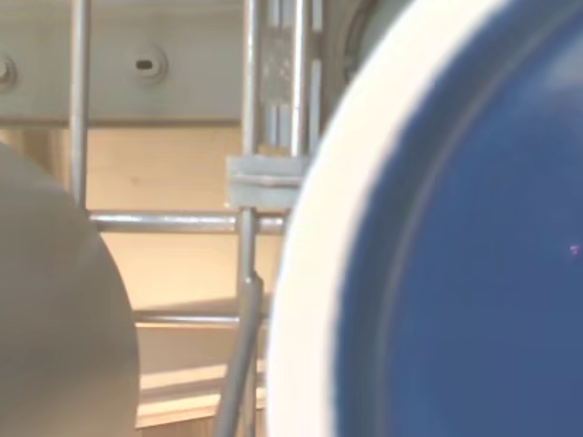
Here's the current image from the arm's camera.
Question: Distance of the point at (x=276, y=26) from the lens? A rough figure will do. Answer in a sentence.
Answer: The camera is separated from the point at (x=276, y=26) by 166 millimetres.

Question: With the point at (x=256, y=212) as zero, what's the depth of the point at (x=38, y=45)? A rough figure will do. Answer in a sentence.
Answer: The point at (x=38, y=45) is farther from the camera than the point at (x=256, y=212) by 44 millimetres.

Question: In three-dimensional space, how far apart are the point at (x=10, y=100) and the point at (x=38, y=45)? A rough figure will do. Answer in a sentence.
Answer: The direct distance between the point at (x=10, y=100) and the point at (x=38, y=45) works out to 15 millimetres.

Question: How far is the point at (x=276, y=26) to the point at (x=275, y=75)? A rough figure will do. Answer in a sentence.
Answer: A string stretched from the point at (x=276, y=26) to the point at (x=275, y=75) would measure 9 millimetres.

